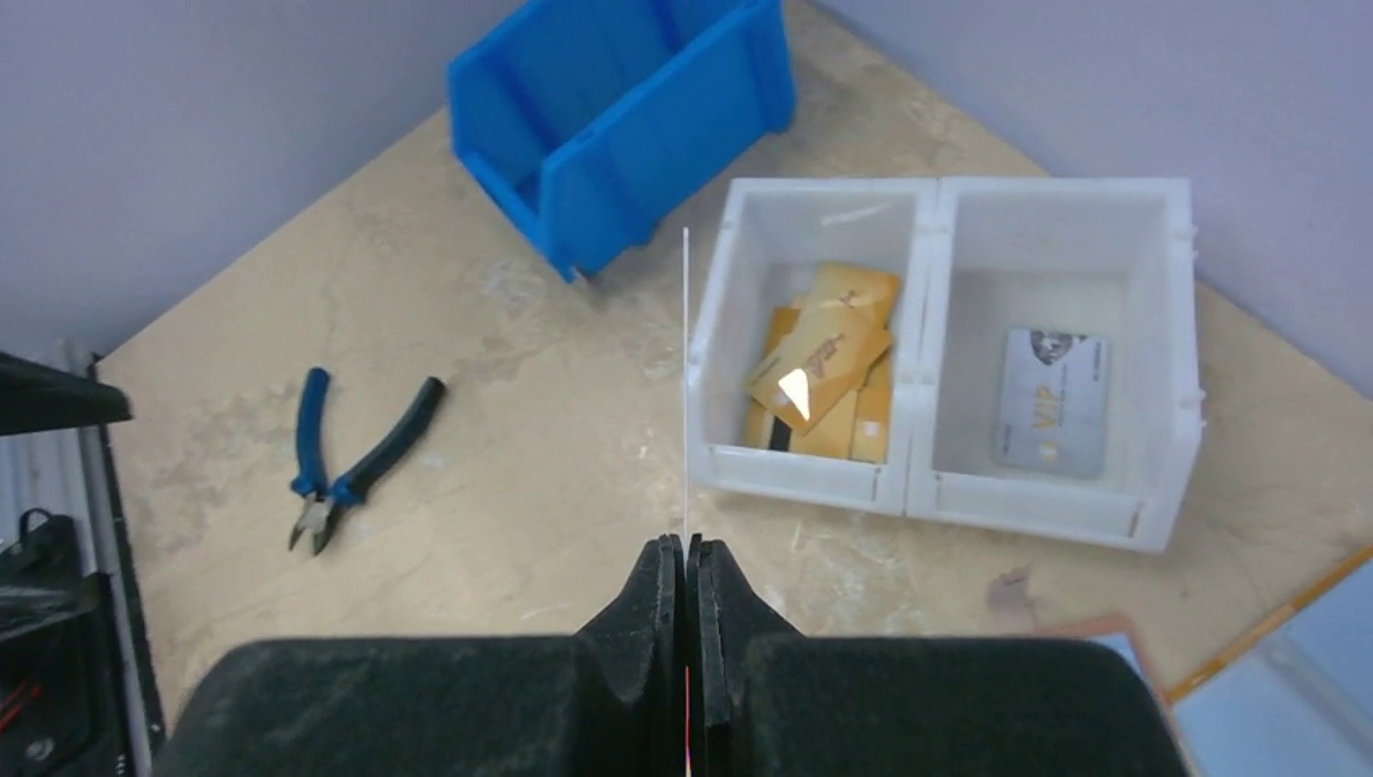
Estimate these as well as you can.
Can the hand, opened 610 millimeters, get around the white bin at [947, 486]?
Yes
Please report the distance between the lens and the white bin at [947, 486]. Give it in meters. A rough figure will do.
0.36 meters
